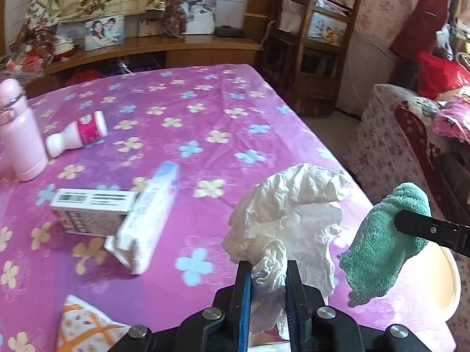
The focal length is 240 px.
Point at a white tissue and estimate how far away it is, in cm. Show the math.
Location: (291, 216)
Endpoints: (223, 240), (330, 256)
Apparent size = √((330 − 223)² + (256 − 240)²) = 108 px
Actual size ≈ 5.6 cm
Depth = focal length × actual size ÷ apparent size = 240 × 5.6 ÷ 108 = 12.4 cm
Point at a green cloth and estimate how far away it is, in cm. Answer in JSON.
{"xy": [376, 256], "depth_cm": 17.9}
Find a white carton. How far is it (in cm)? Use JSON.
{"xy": [92, 212], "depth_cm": 19.2}
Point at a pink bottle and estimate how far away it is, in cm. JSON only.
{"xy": [90, 128], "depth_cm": 29.0}
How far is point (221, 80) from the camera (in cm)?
56.4
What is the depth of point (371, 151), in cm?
93.4
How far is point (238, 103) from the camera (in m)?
0.484
